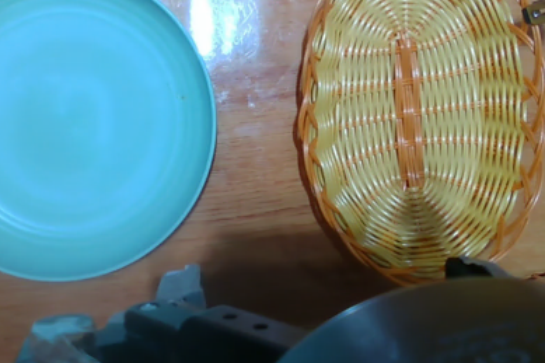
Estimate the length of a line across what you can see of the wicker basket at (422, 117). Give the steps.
True span ≈ 14.7 cm
Edge pixels: (302, 104), (544, 110)
Span in pixels = √((544 − 302)² + (110 − 104)²) = 242 px
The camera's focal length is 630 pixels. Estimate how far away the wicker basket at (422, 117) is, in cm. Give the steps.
Distance = focal length × true span ÷ span in pixels = 630 × 14.7 ÷ 242 = 38.3 cm
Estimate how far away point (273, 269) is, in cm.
42.7
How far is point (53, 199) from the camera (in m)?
0.420
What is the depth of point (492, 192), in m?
0.407
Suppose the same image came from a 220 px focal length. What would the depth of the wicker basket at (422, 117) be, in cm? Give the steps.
Distance = focal length × true span ÷ span in pixels = 220 × 14.7 ÷ 242 = 13.4 cm
